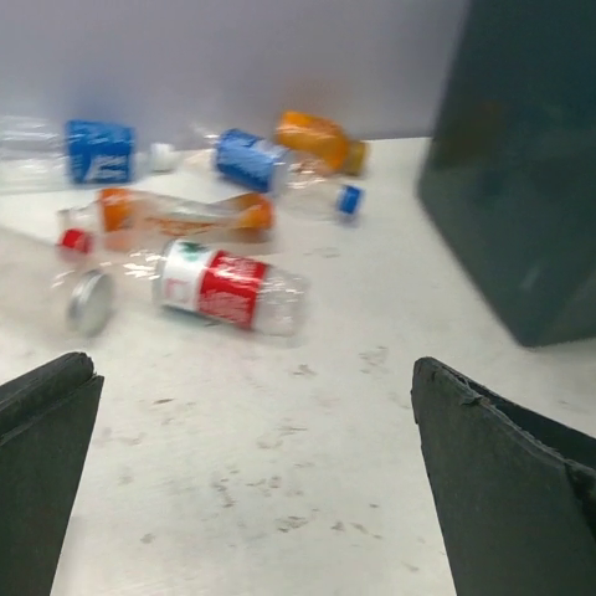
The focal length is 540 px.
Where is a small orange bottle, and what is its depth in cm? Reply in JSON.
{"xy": [307, 133], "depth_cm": 63.3}
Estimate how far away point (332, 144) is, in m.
0.638
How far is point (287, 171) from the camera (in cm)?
60.3
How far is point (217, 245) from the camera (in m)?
0.542
